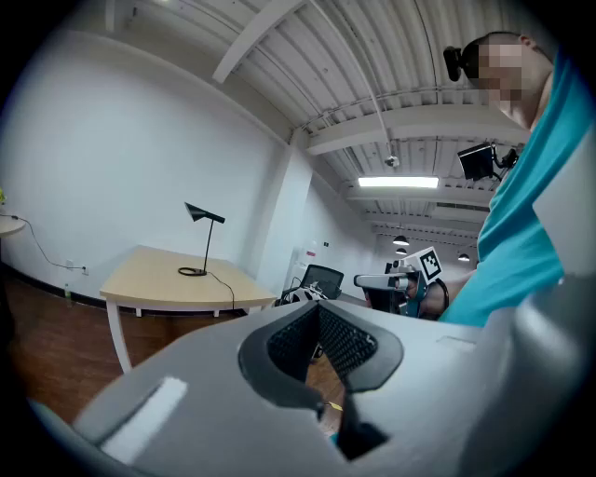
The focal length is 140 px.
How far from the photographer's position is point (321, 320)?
0.094 m

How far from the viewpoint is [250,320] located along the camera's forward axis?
76mm

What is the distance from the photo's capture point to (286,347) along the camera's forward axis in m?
0.069

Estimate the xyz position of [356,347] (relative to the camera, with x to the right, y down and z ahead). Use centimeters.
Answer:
(3.2, 6.2, 6.1)

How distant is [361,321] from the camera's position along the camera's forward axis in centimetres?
6.8

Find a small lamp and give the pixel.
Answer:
(205, 214)

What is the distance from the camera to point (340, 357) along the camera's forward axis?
0.071 meters

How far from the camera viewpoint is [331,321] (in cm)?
8.4

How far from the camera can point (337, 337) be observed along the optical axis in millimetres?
76

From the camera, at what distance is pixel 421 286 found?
235 mm

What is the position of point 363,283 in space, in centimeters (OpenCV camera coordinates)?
(14.5, 10.9, 28.2)
